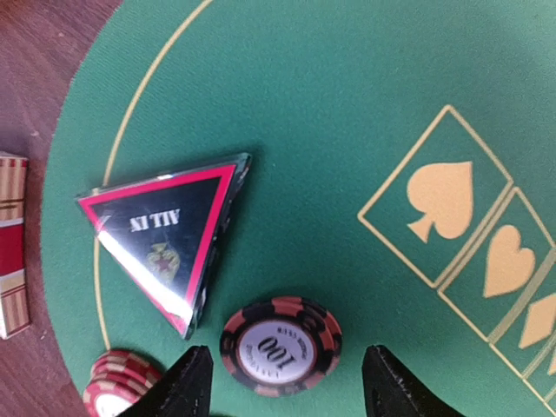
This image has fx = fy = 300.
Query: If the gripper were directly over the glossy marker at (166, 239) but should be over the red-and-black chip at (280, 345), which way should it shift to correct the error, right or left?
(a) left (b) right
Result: (b) right
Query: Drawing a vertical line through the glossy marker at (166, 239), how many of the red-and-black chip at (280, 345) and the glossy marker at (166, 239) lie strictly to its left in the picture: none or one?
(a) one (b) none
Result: (b) none
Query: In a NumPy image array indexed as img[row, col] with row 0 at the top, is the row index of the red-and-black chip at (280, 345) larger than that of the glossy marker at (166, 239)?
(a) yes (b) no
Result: (a) yes
